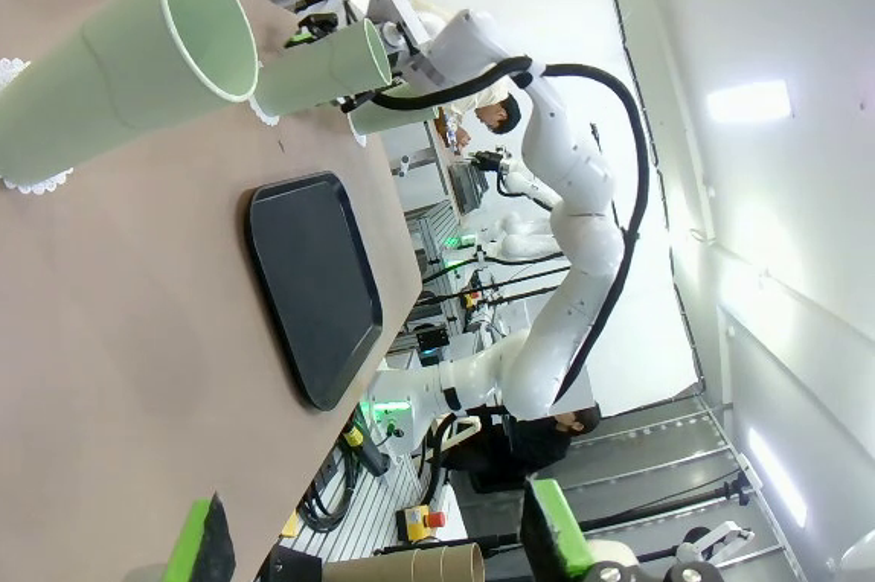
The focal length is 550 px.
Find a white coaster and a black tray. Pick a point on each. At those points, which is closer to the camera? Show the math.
White coaster: at (2, 72), depth ≈ 27.1 cm
Black tray: at (304, 236), depth ≈ 68.2 cm
Comparison: 27.1 < 68.2
Answer: white coaster
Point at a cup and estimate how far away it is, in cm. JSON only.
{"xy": [165, 54], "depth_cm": 20.9}
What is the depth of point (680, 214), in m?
3.814
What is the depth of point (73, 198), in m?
0.330
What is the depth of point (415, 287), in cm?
118.1
